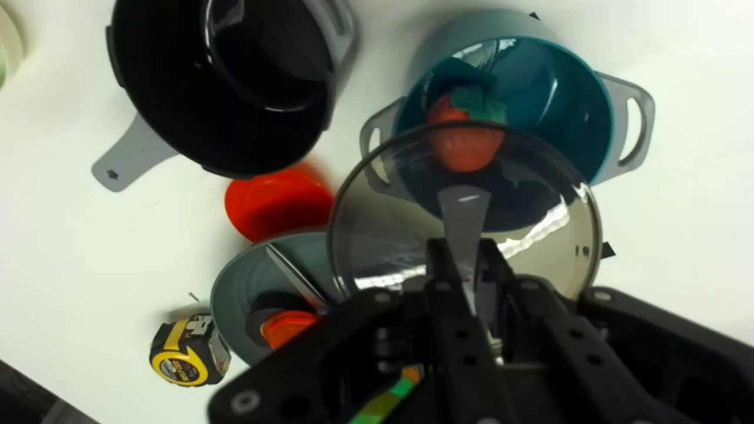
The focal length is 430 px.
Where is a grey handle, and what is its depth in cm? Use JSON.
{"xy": [624, 90], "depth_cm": 20.8}
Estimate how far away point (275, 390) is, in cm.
8.7
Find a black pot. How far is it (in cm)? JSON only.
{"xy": [231, 65], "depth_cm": 28.9}
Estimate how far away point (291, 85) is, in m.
0.293
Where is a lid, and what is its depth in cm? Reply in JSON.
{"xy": [464, 181], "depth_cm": 16.7}
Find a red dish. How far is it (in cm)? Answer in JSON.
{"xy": [278, 202], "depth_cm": 35.2}
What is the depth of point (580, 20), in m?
0.264
